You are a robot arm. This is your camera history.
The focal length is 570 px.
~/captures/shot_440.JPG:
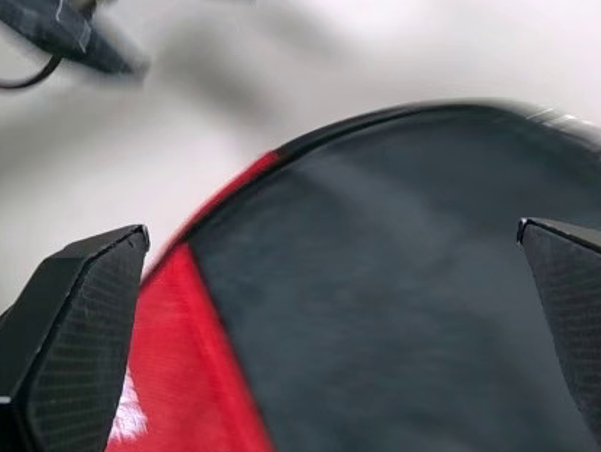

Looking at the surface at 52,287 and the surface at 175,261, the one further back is the surface at 175,261.
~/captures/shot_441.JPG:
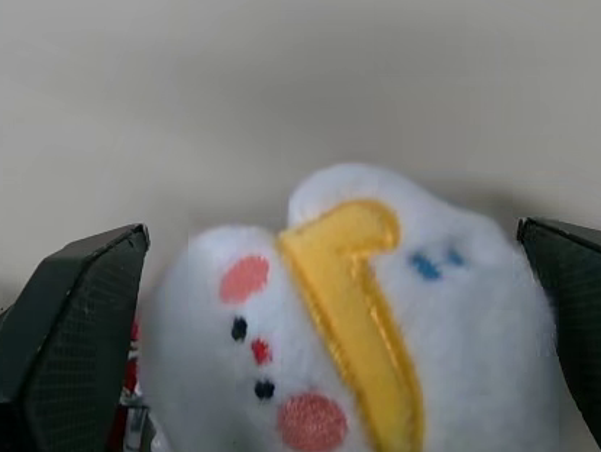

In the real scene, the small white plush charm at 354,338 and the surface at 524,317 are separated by 2.6 centimeters, point to point.
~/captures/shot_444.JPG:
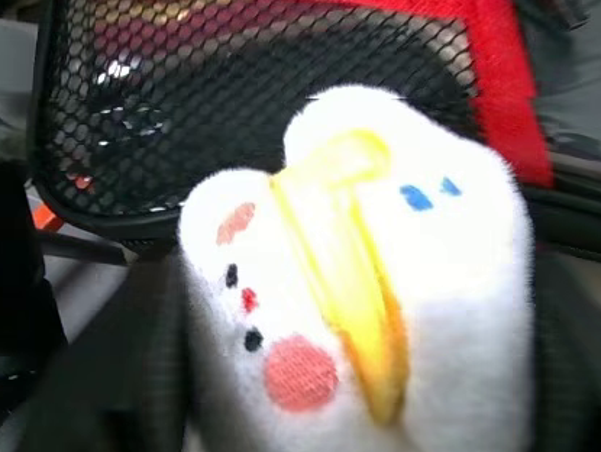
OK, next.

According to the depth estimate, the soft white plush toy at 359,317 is 7.0 centimeters from the camera.
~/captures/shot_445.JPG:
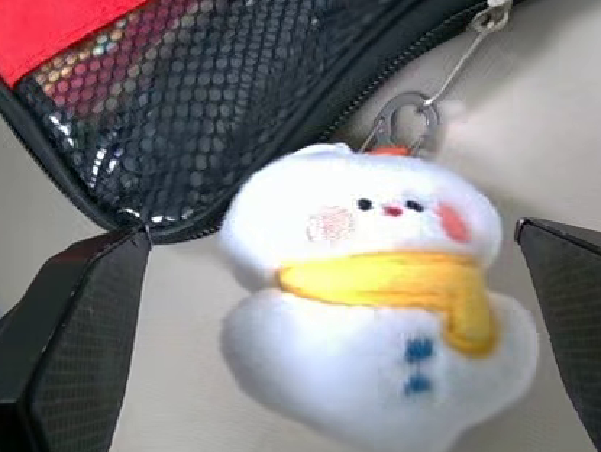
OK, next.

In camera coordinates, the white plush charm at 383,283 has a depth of 8.6 centimeters.
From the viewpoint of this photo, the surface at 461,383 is 8.6 centimeters away.
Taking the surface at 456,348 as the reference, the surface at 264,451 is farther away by 4.7 centimeters.
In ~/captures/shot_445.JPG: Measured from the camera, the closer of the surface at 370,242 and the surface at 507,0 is the surface at 370,242.
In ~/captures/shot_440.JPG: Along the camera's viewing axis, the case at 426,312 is 20.5 centimeters out.
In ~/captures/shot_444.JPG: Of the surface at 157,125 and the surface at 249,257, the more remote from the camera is the surface at 157,125.
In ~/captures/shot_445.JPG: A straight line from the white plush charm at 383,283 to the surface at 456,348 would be 1.4 centimeters long.
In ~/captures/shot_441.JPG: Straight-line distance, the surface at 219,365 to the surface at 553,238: 5.6 centimeters.
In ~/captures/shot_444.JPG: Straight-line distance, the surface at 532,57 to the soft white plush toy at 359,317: 7.6 centimeters.
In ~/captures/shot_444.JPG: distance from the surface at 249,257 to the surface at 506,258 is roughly 3.3 centimeters
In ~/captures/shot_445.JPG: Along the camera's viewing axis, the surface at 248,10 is 13.6 centimeters out.
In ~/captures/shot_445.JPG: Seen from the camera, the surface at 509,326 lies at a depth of 9.2 centimeters.
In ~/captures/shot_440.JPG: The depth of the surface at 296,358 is 20.9 centimeters.
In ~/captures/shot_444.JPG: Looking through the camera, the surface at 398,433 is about 7.4 centimeters away.
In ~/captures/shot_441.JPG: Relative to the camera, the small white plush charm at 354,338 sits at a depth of 8.3 centimeters.
